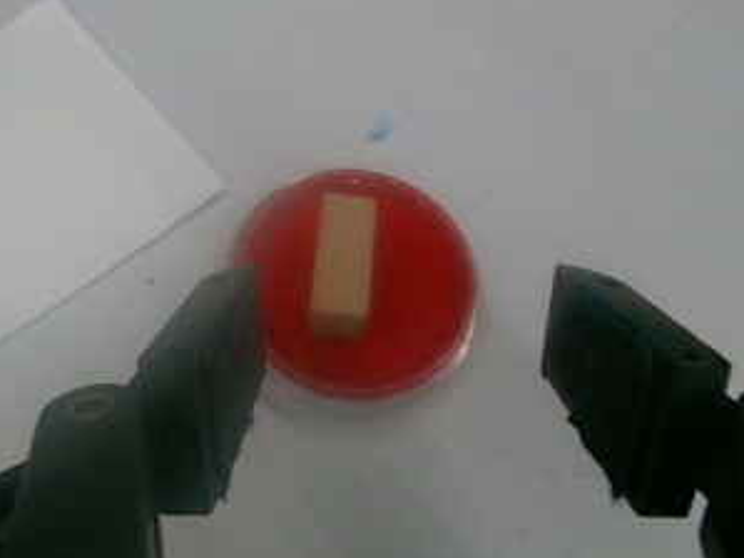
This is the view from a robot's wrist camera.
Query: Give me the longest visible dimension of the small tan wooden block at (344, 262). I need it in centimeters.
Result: Best guess, 3.9 cm.
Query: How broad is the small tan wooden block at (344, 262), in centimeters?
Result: 1.6 cm, roughly.
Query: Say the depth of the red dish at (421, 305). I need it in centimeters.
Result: It's 16.9 cm away.
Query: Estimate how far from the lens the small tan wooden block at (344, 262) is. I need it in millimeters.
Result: Roughly 144 mm from the viewpoint.
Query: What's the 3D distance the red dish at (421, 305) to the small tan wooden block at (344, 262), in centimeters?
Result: It comes to 3.6 cm.
